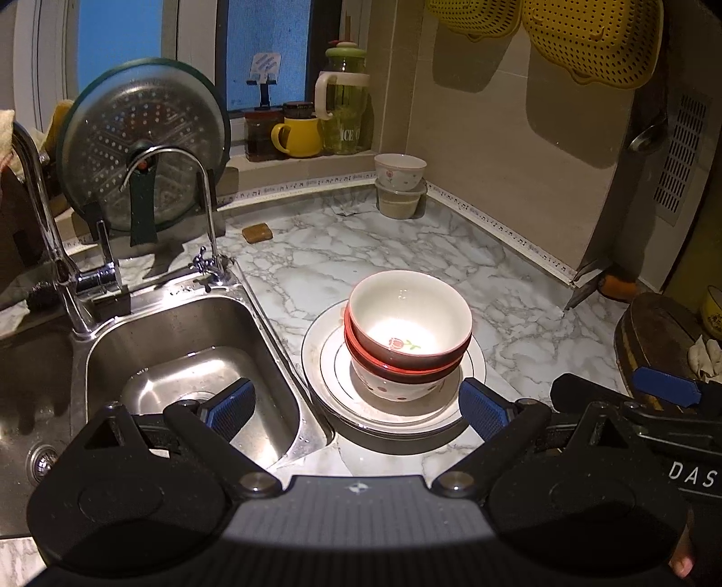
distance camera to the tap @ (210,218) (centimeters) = 47
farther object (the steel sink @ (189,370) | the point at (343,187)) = point at (343,187)
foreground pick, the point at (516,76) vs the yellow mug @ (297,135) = point at (516,76)
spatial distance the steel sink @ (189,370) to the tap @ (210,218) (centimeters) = 27
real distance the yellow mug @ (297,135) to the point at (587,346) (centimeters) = 66
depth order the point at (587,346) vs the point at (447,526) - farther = point at (587,346)
